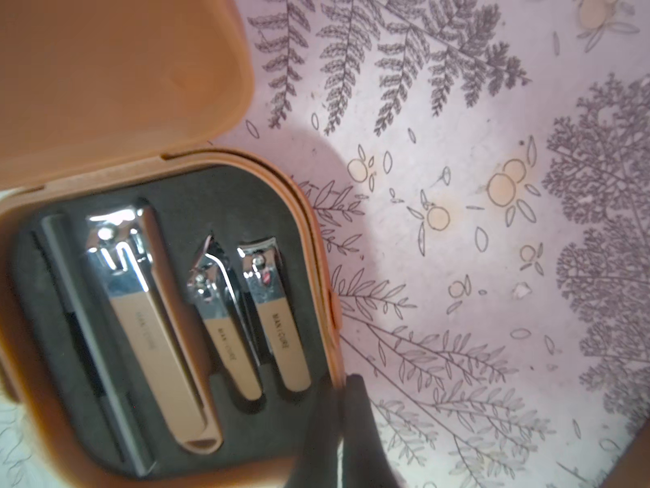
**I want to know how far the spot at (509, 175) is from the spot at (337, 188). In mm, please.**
About 62 millimetres

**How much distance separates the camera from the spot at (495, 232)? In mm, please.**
About 99 millimetres

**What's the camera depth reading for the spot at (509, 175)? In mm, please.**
About 96 millimetres

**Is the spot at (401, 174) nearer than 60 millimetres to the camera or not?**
Nope

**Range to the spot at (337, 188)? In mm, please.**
About 101 millimetres

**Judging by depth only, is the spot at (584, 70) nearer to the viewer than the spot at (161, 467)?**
Yep

